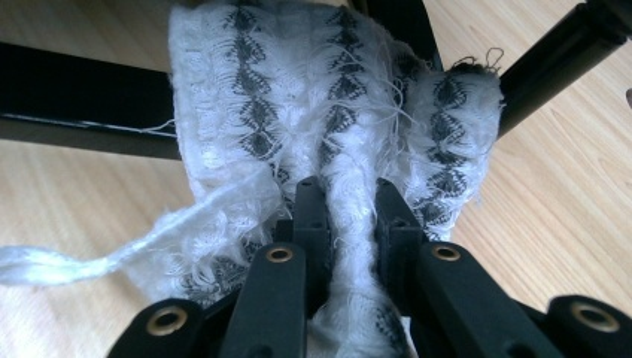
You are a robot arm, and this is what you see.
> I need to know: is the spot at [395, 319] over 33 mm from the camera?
Yes
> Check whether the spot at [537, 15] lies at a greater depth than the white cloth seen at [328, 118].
Yes
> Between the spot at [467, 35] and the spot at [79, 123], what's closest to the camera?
The spot at [79, 123]
